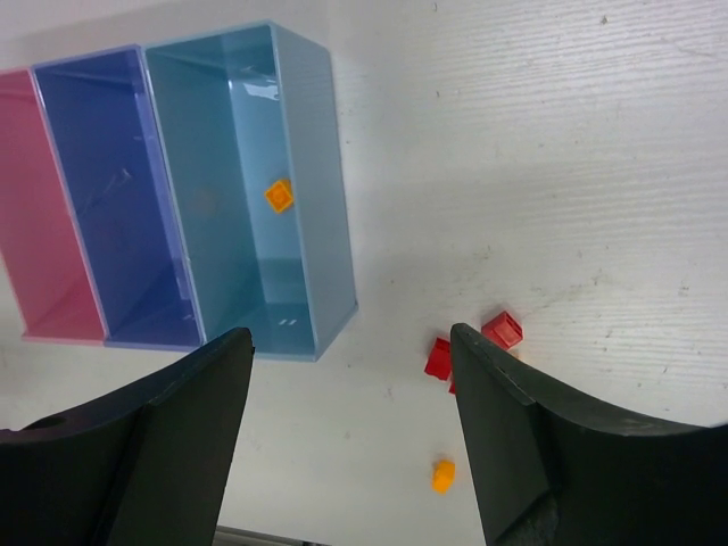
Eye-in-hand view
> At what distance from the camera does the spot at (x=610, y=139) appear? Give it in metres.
around 0.235 metres
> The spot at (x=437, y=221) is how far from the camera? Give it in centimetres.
around 27.5 centimetres
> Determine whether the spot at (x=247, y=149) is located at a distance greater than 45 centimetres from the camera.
no
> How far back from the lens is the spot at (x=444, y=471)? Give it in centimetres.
around 31.7 centimetres
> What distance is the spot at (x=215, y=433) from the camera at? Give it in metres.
around 0.113 metres
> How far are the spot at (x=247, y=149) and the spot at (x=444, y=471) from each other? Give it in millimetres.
around 259 millimetres
